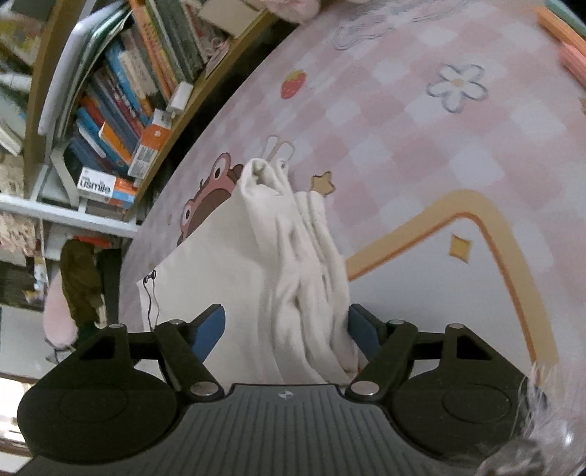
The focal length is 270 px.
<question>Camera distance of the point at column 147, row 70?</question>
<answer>37.4 centimetres</answer>
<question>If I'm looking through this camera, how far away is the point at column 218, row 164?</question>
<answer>33.9 centimetres</answer>
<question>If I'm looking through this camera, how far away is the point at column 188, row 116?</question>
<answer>40.7 centimetres</answer>
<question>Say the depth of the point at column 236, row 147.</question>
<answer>31.3 centimetres</answer>
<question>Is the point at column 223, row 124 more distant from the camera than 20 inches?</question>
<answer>nope</answer>
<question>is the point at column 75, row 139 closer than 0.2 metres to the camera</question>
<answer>nope</answer>
